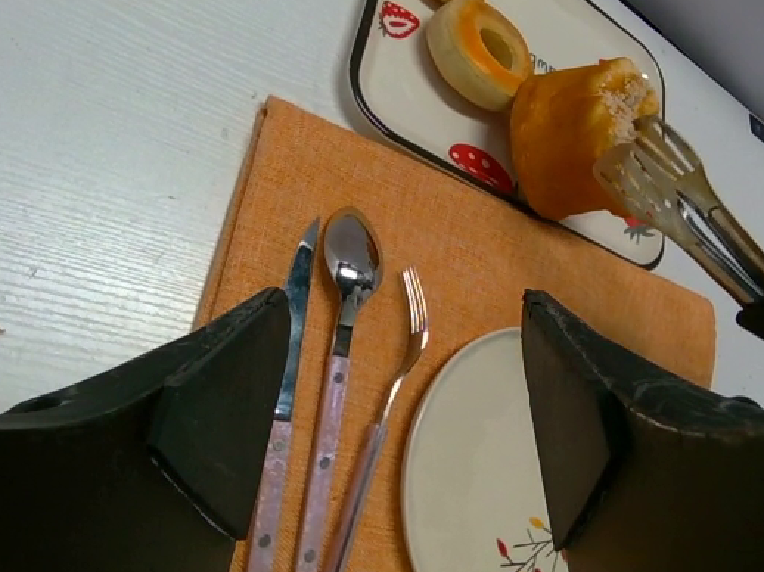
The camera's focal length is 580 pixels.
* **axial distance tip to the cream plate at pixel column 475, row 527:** 0.007 m
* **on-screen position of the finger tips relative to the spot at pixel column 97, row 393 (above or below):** above
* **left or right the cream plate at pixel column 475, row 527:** right
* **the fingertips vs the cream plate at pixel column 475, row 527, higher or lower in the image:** higher
